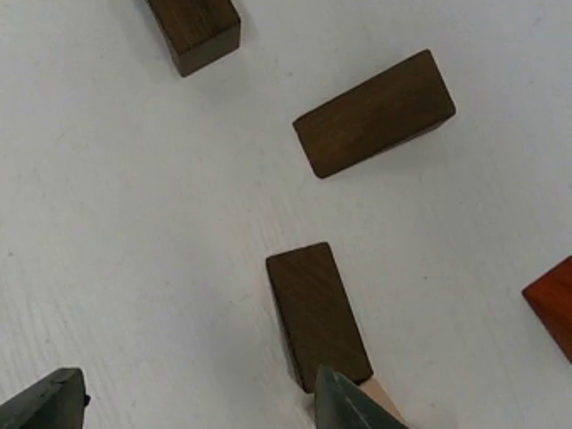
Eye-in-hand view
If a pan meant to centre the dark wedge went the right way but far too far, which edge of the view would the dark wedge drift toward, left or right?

Left

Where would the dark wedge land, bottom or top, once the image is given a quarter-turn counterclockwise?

Top

